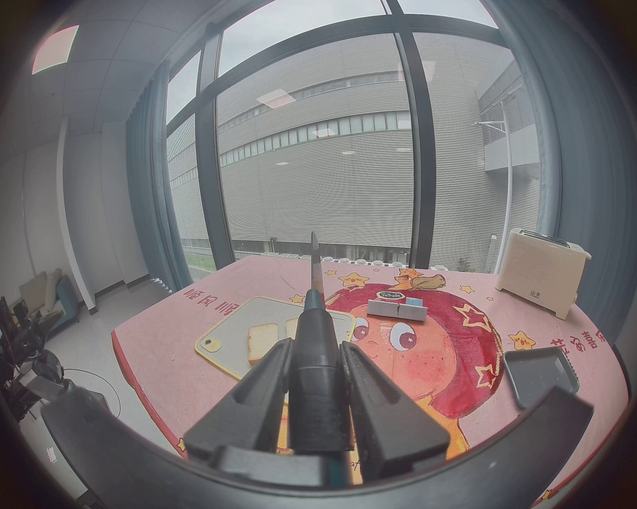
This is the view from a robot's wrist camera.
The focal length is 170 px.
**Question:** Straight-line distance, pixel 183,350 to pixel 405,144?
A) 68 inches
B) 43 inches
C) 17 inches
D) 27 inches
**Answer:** B) 43 inches

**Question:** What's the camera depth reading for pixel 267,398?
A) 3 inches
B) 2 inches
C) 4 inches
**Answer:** B) 2 inches

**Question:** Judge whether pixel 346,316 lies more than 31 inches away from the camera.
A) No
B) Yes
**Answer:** A) No

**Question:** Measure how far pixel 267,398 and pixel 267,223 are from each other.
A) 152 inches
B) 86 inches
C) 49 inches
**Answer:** C) 49 inches

